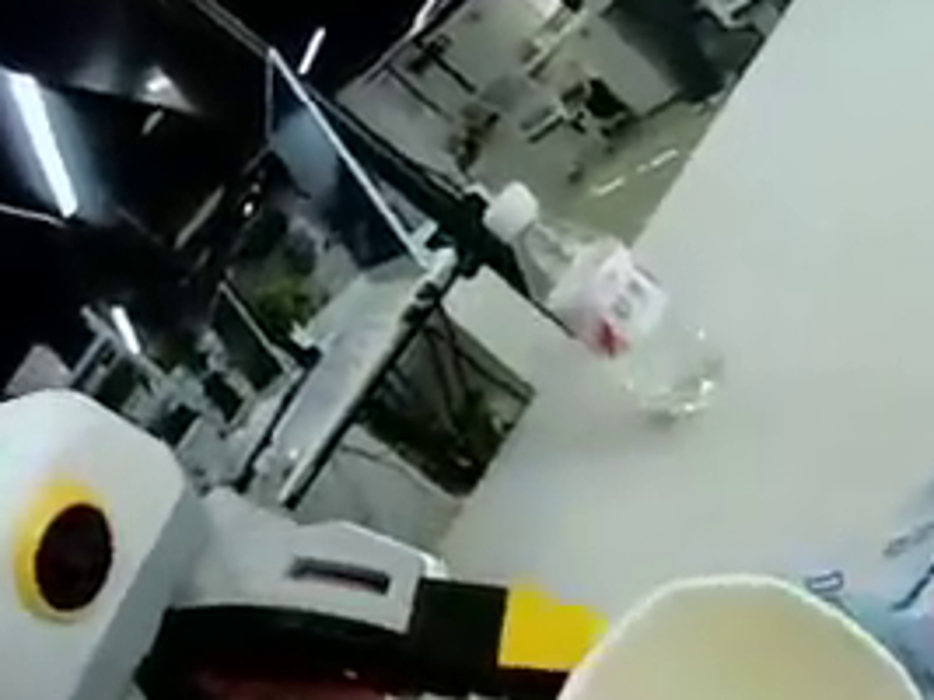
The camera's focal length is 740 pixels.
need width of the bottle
5.6 cm
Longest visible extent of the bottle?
17.6 cm
